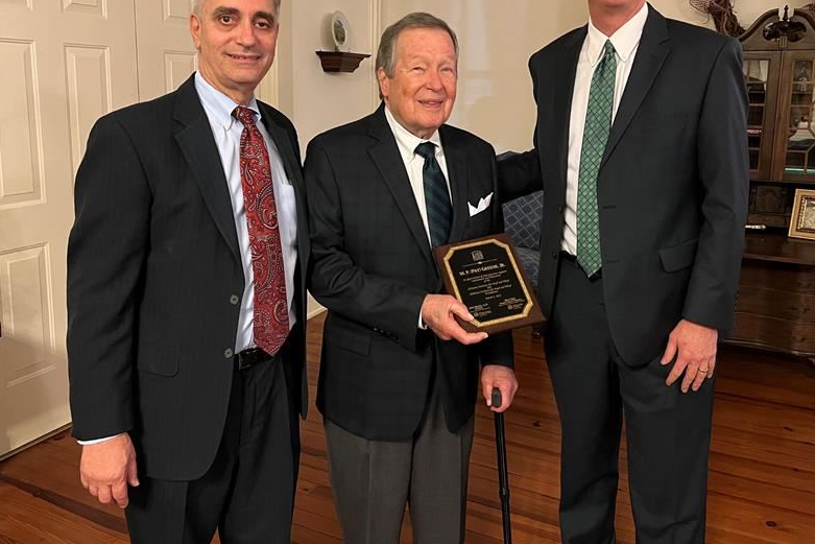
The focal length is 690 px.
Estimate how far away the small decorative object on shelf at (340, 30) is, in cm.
483.2
